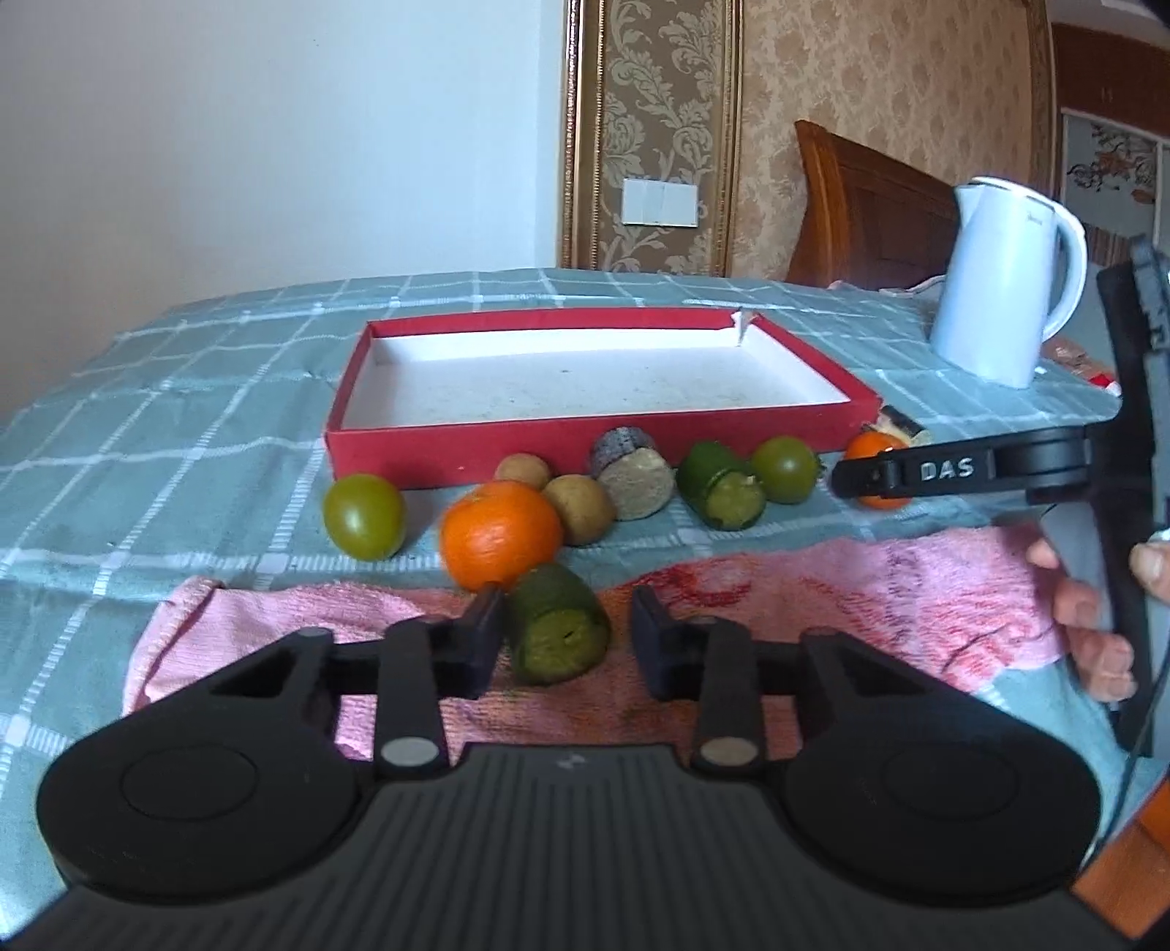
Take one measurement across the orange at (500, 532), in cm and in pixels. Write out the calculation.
Real size ≈ 4.2 cm
Edges: (447, 566), (549, 502)
Apparent size = sqrt((549 - 447)^2 + (566 - 502)^2) = 120 px
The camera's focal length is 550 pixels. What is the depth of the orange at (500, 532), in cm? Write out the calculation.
Distance from the camera = focal length * real size / apparent size = 550 * 4.2 / 120 = 19.2 cm
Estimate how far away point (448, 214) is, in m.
0.90
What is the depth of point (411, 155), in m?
0.81
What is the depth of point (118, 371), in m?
0.40
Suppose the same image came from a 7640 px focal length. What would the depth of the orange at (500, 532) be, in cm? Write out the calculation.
Distance from the camera = focal length * real size / apparent size = 7640 * 4.2 / 120 = 267.4 cm
